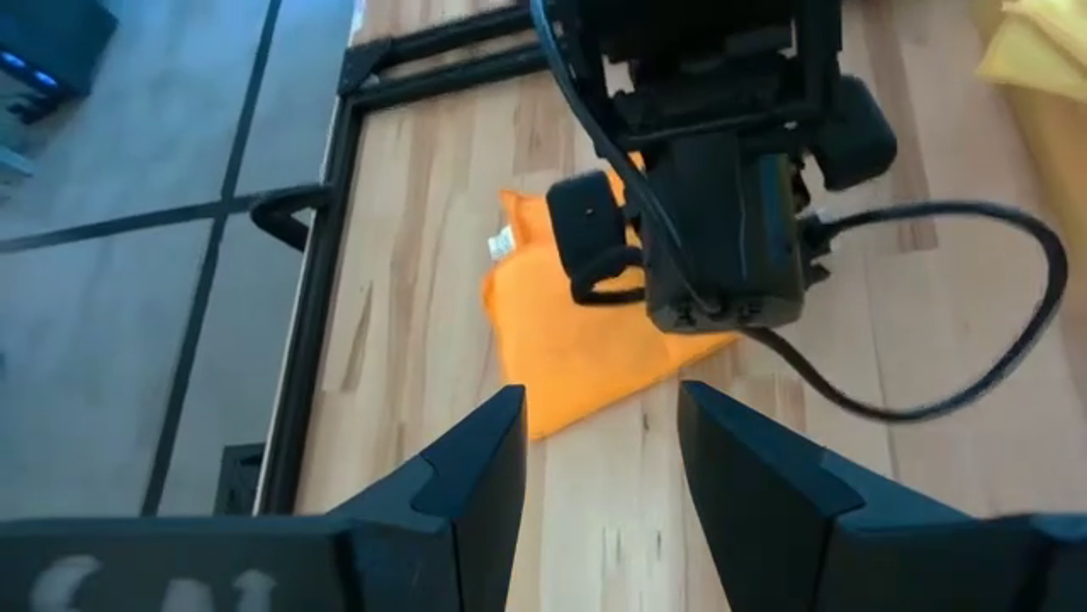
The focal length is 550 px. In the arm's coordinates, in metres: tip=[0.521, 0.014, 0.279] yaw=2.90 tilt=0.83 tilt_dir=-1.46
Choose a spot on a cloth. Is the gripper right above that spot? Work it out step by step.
Cloth: at (1036, 53)
Spot straight below the gripper: (721, 507)
Offset right in the image ≈ 0.201 m
Offset up in the image ≈ 0.221 m
Image right, in the arm's axes = (cos(yaw), sin(yaw)) = (cos(2.90), sin(2.90)) = (-0.971, 0.239)
Image up, in the arm's axes = (-sin(yaw), cos(yaw)) = (-0.239, -0.971)
Move = offset right · image right + offset up · image up = 0.201 · (-0.971, 0.239) + 0.221 · (-0.239, -0.971) = (-0.248, -0.167) m
Target = tip + move = (0.521, 0.014) + (-0.248, -0.167) = (0.273, -0.153) m
Distance to move = √((-0.248)² + (-0.167)²) = 0.299 m
Lined up (within 0.02 m)? 0.299 ≥ 0.02, so no
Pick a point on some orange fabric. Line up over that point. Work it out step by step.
Orange fabric: at (583, 354)
Spot straight below the gripper: (721, 507)
Offset right in the image ≈ -0.084 m
Offset up in the image ≈ 0.108 m
Image right, in the arm's axes = (cos(yaw), sin(yaw)) = (cos(2.90), sin(2.90)) = (-0.971, 0.239)
Image up, in the arm's axes = (-sin(yaw), cos(yaw)) = (-0.239, -0.971)
Move = offset right · image right + offset up · image up = -0.084 · (-0.971, 0.239) + 0.108 · (-0.239, -0.971) = (0.056, -0.125) m
Target = tip + move = (0.521, 0.014) + (0.056, -0.125) = (0.577, -0.111) m
Distance to move = √(0.056² + (-0.125)²) = 0.137 m
Lined up before moving (within 0.02 m)? 0.137 ≥ 0.02, so no
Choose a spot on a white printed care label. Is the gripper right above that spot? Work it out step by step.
White printed care label: at (500, 243)
Spot straight below the gripper: (721, 507)
Offset right in the image ≈ -0.151 m
Offset up in the image ≈ 0.213 m
Image right, in the arm's axes = (cos(yaw), sin(yaw)) = (cos(2.90), sin(2.90)) = (-0.971, 0.239)
Image up, in the arm's axes = (-sin(yaw), cos(yaw)) = (-0.239, -0.971)
Move = offset right · image right + offset up · image up = -0.151 · (-0.971, 0.239) + 0.213 · (-0.239, -0.971) = (0.096, -0.243) m
Target = tip + move = (0.521, 0.014) + (0.096, -0.243) = (0.617, -0.229) m
Distance to move = √(0.096² + (-0.243)²) = 0.261 m
Lined up (within 0.02 m)? 0.261 ≥ 0.02, so no
